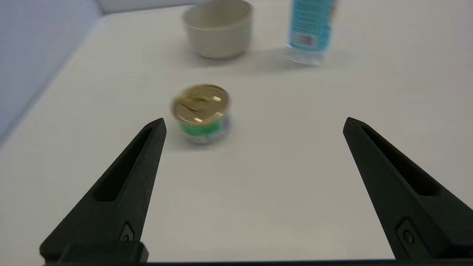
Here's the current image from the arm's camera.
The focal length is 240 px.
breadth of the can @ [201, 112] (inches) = 2.6
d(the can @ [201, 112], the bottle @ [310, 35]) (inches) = 7.5
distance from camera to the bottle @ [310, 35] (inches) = 12.9
